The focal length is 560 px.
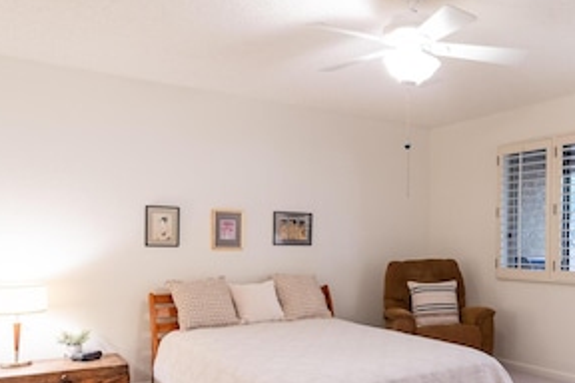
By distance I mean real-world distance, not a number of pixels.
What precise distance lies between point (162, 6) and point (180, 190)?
6.32ft

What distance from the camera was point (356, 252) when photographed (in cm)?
580

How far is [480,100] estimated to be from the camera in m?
5.06

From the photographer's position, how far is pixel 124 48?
4.20m

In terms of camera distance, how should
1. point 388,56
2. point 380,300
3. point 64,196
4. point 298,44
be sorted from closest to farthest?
point 388,56 < point 298,44 < point 64,196 < point 380,300

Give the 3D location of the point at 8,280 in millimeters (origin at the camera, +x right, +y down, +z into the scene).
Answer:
(-2009, 684, 4399)

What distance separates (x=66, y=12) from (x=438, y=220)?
13.6 ft

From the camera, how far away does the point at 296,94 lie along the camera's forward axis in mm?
5183

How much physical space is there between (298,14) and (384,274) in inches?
131

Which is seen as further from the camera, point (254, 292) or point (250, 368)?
point (254, 292)

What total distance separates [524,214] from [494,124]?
0.99m

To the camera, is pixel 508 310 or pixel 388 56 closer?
pixel 388 56

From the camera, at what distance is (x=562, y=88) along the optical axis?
4582 millimetres

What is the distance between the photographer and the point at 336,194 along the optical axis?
5753mm

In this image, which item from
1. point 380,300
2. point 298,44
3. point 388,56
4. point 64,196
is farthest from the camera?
point 380,300

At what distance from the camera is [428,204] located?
632 centimetres

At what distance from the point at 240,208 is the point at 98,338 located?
1618 millimetres

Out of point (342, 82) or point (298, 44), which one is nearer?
point (298, 44)

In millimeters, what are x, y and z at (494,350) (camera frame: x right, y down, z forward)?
(2079, 1592, 5205)

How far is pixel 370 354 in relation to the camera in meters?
3.46

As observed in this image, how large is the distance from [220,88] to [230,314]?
6.45 feet

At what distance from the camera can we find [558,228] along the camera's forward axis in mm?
4772

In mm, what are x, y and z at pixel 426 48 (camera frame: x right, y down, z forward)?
(739, -734, 2936)
